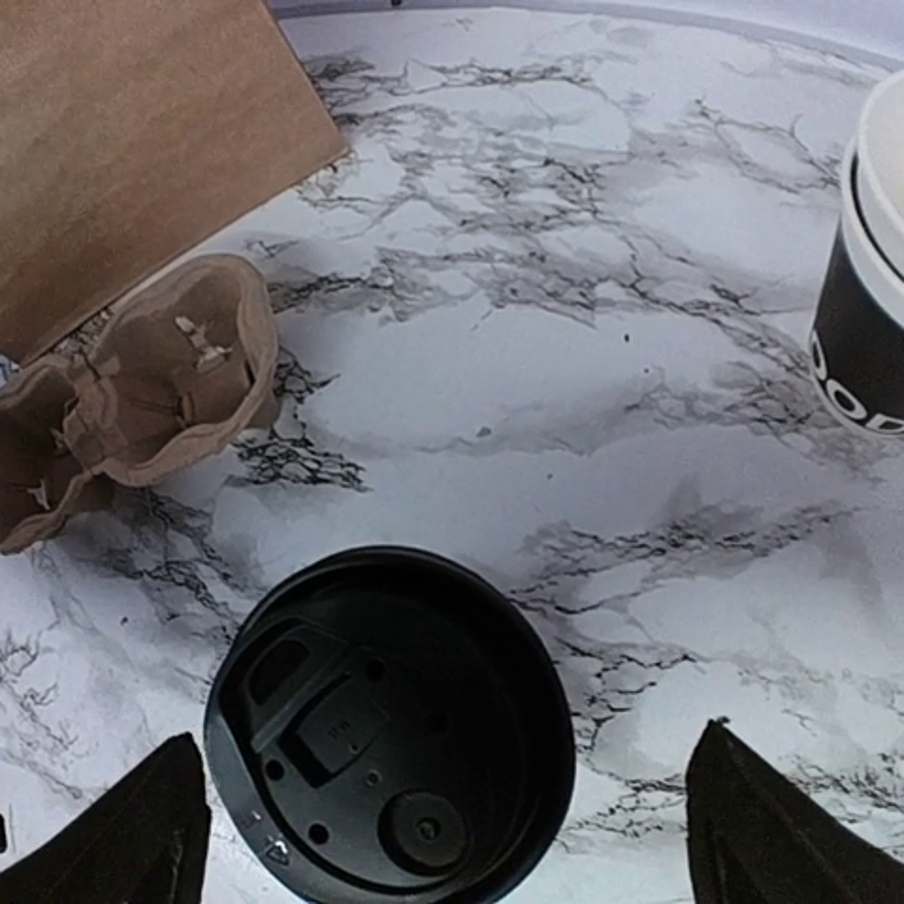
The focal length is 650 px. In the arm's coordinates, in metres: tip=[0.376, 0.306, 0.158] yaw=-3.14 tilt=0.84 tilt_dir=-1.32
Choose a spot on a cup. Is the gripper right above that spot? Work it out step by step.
Cup: pixel (897, 358)
Where the gripper would land: (481, 757)
Gap right in the image ≈ 0.121 m
Gap up in the image ≈ 0.094 m
Image right, in the arm's axes = (cos(yaw), sin(yaw)) = (cos(-3.14), sin(-3.14)) = (-1.000, -0.002)
Image up, in the arm's axes = (-sin(yaw), cos(yaw)) = (0.002, -1.000)
Move = gap right * image right + gap up * image up = 0.121 * (-1.000, -0.002) + 0.094 * (0.002, -1.000) = (-0.121, -0.094) m
New position = tip + move = (0.376, 0.306) + (-0.121, -0.094) = (0.255, 0.212) m
Length of the move = sqrt((-0.121)^2 + (-0.094)^2) = 0.153 m
Lined up (within 0.02 m)? 0.153 >= 0.02, so no
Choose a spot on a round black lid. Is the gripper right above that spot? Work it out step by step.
Round black lid: pixel (390, 729)
Where the gripper would land: (481, 757)
Gap right in the image ≈ -0.018 m
Gap up in the image ≈ 0.005 m
Image right, in the arm's axes = (cos(yaw), sin(yaw)) = (cos(-3.14), sin(-3.14)) = (-1.000, -0.002)
Image up, in the arm's axes = (-sin(yaw), cos(yaw)) = (0.002, -1.000)
Move = gap right * image right + gap up * image up = -0.018 * (-1.000, -0.002) + 0.005 * (0.002, -1.000) = (0.018, -0.005) m
New position = tip + move = (0.376, 0.306) + (0.018, -0.005) = (0.394, 0.301) m
Length of the move = sqrt(0.018^2 + (-0.005)^2) = 0.019 m
Lined up (within 0.02 m)? 0.019 < 0.02, so yes
